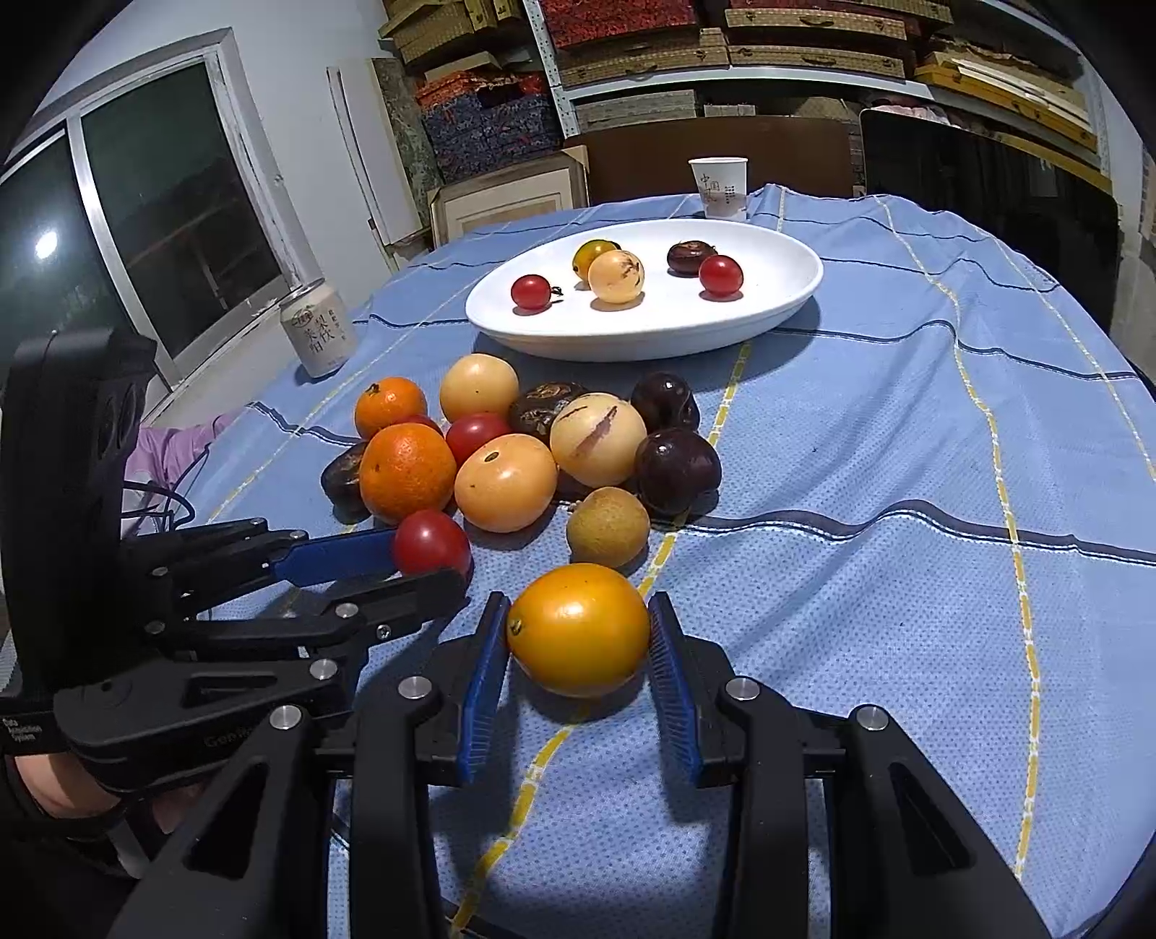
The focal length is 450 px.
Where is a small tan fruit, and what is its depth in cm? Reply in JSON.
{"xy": [607, 529], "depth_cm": 14.8}
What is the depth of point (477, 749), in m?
0.071
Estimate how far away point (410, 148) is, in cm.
124.3
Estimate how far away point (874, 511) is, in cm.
14.4
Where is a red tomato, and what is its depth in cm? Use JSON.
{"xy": [427, 542], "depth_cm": 15.7}
